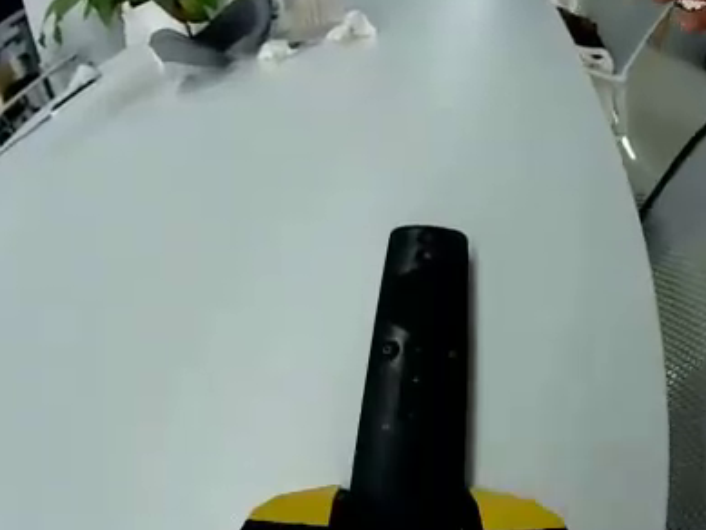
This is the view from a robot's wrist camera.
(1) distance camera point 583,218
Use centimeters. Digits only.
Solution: 19.1
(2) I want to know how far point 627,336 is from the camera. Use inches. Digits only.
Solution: 5.5
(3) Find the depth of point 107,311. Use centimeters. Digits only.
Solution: 19.4
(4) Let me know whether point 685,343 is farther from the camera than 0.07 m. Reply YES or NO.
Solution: YES
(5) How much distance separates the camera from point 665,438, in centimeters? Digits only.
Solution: 10.6
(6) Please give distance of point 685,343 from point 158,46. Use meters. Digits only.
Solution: 0.561
